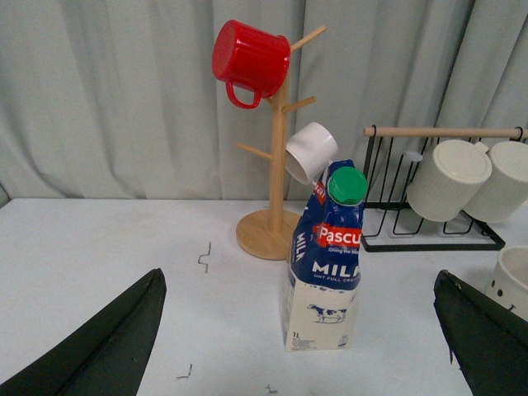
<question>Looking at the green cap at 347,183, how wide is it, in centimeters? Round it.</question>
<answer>around 3 centimeters</answer>
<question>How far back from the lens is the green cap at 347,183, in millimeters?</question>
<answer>around 265 millimeters</answer>
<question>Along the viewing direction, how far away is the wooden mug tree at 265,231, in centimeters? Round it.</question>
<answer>around 53 centimeters</answer>
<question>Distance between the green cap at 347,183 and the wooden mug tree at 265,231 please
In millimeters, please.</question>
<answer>around 276 millimeters</answer>
